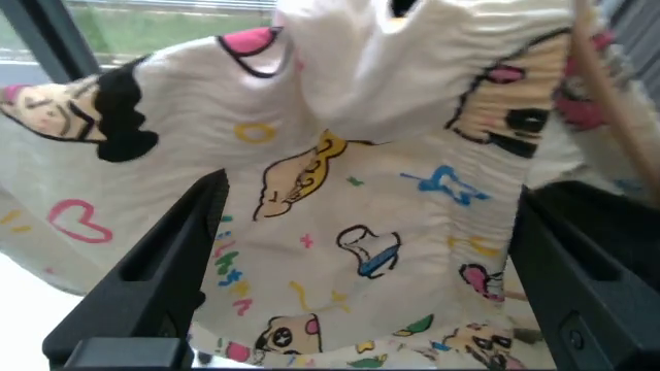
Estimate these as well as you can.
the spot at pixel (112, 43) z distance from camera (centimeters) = 118
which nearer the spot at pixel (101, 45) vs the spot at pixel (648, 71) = spot at pixel (648, 71)
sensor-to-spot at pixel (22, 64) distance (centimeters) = 121
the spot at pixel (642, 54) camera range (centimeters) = 96
